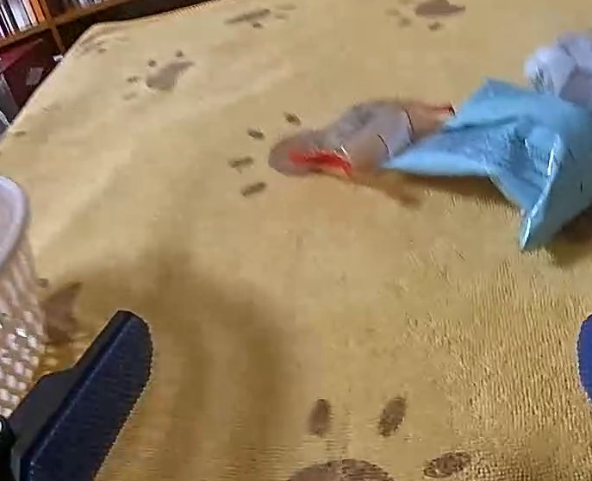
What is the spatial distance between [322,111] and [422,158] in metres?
0.11

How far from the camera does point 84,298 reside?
245 mm

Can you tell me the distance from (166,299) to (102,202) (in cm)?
9.8

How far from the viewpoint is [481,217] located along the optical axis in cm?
21.8

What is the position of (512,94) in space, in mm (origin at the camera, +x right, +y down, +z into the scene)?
(96, -64, 215)

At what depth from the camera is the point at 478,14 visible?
0.36 metres

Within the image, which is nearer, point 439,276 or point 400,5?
point 439,276

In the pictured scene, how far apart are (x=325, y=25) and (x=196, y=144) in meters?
0.16

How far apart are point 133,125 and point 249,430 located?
0.25 metres

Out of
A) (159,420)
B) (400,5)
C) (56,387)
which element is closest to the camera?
(56,387)

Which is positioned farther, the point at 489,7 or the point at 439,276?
the point at 489,7

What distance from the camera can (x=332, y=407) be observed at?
178mm

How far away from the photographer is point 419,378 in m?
0.18

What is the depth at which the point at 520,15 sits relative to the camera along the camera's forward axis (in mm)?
339

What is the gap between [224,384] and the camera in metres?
0.20

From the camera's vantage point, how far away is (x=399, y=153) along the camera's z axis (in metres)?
0.24

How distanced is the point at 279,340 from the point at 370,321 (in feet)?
0.12

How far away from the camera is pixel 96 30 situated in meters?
0.53

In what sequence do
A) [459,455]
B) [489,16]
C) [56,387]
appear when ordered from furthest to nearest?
[489,16] > [459,455] > [56,387]

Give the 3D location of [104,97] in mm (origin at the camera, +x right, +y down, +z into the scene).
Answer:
(-156, -109, 397)

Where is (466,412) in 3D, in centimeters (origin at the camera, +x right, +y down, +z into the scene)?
(5.4, 5.8, 16.2)

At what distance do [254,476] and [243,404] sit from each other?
0.03 meters

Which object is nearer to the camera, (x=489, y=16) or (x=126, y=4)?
(x=489, y=16)
